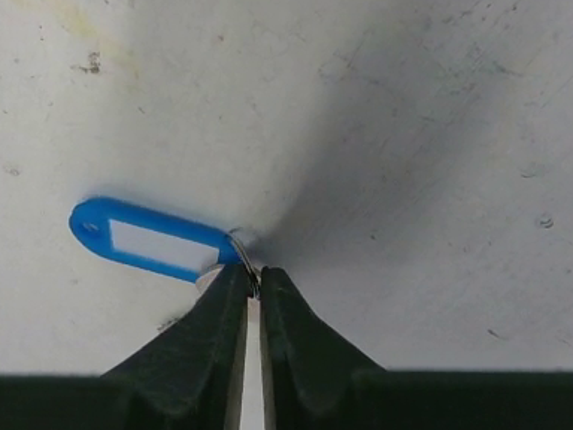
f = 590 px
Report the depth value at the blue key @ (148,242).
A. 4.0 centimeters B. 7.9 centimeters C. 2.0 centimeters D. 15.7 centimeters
D

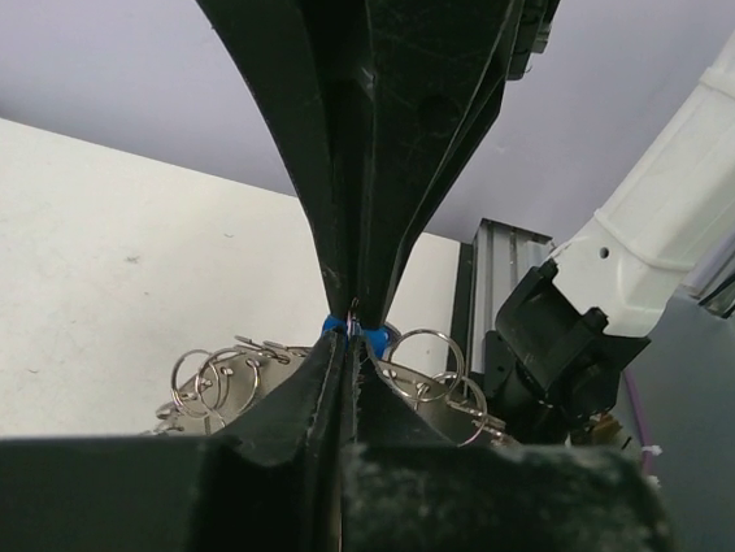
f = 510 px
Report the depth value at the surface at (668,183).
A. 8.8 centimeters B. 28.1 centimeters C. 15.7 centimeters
B

